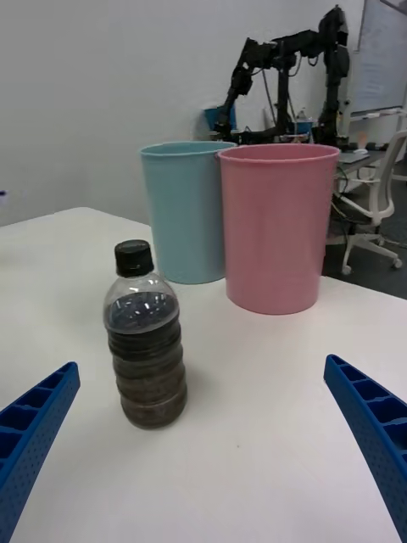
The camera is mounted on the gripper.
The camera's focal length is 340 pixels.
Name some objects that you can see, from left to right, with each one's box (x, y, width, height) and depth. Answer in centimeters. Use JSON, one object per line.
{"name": "plastic bottle", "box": [103, 240, 84, 188], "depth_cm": 27.4}
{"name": "light blue trash bin", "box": [140, 142, 94, 142], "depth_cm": 50.1}
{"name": "pink trash bin", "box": [219, 143, 120, 172], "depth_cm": 41.1}
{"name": "white office chair", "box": [327, 130, 80, 145], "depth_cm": 215.0}
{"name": "whiteboard", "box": [352, 0, 55, 114], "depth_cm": 329.4}

